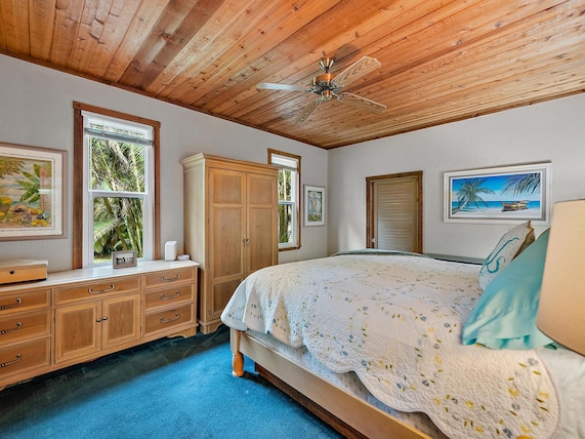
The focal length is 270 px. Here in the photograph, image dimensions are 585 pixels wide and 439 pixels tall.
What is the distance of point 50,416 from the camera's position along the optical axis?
176 centimetres

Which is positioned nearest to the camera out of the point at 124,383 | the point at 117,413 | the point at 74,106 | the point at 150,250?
the point at 117,413

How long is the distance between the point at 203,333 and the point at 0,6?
10.2 ft

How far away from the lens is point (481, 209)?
3.64 m

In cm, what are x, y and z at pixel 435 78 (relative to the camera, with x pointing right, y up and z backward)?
(140, 138, -271)

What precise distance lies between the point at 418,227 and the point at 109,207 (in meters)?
4.11

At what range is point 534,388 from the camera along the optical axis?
100 cm

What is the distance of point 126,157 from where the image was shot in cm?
294

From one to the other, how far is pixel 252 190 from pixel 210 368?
201 centimetres

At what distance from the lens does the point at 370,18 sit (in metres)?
1.87

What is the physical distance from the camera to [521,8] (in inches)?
71.1

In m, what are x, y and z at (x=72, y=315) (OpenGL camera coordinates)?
(-1.80, -0.78, -2.15)

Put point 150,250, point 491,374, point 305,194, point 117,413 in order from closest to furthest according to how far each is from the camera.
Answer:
1. point 491,374
2. point 117,413
3. point 150,250
4. point 305,194

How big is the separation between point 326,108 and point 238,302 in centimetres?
253

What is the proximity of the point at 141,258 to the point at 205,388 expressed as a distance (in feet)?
5.35

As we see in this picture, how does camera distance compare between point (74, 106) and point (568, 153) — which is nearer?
point (74, 106)

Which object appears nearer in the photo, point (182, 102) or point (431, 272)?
point (431, 272)

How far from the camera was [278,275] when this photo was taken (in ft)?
7.01

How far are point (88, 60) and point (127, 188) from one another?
1225mm

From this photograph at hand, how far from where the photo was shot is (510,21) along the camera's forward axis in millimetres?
1921

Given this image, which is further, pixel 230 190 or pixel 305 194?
pixel 305 194

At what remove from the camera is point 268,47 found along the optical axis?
7.17 feet

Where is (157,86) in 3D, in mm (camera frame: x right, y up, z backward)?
(-1447, 1414, -2843)
